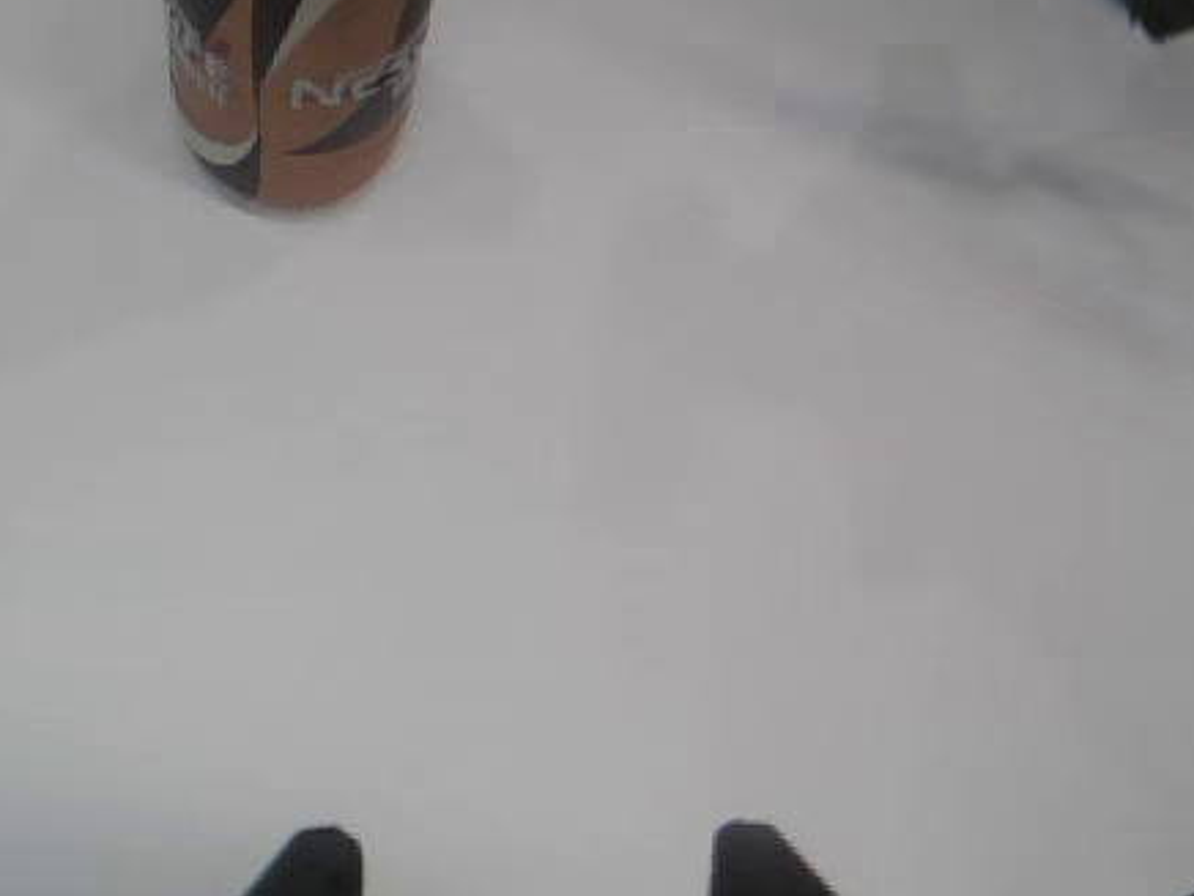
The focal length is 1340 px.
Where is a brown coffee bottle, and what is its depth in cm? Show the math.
Position in the image: (299, 72)
Opposite edges: (171, 83), (414, 83)
Size in the image = 414 - 171 = 243 px
Physical size ~ 5.4 cm
Depth = focal length * physical size / size in the image = 1340 * 5.4 / 243 = 29.8 cm
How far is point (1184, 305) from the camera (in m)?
0.396
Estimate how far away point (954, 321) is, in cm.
38.0
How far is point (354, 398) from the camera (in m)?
0.340
